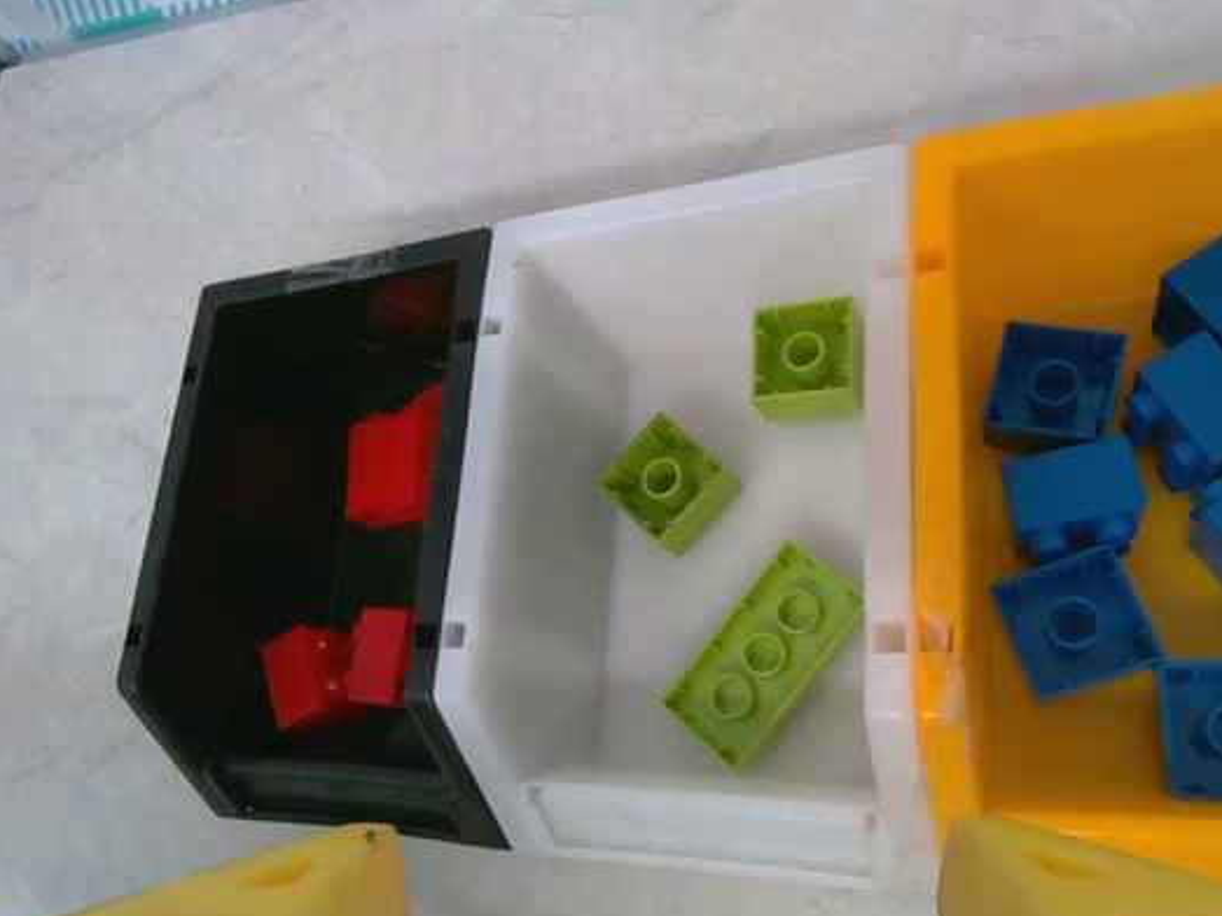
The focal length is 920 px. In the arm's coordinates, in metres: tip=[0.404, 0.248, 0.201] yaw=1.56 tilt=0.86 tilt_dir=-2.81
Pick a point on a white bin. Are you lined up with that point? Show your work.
White bin: pixel (690, 814)
Spot straight below the gripper: (888, 854)
Gap right in the image: about -0.050 m
Gap up in the image: about 0.010 m
Image right, in the arm's axes = (cos(yaw), sin(yaw)) = (cos(1.56), sin(1.56)) = (0.011, 1.000)
Image up, in the arm's axes = (-sin(yaw), cos(yaw)) = (-1.000, 0.011)
Move = gap right * image right + gap up * image up = -0.050 * (0.011, 1.000) + 0.010 * (-1.000, 0.011) = (-0.011, -0.050) m
Goal = tip + move = (0.404, 0.248) + (-0.011, -0.050) = (0.393, 0.198) m
Distance to move = sqrt((-0.011)^2 + (-0.050)^2) = 0.051 m
Lined up (within 0.02 m)? 0.051 >= 0.02, so no
